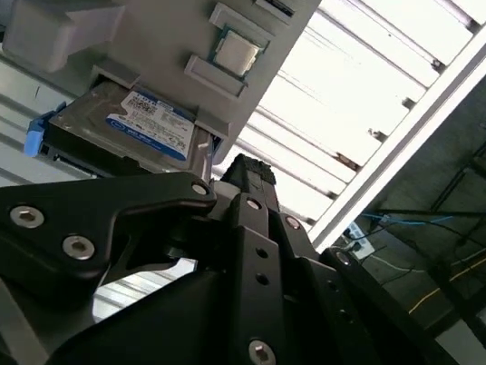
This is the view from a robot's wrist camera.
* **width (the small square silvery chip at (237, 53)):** 1.3 in.
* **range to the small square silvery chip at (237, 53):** 12.3 in.
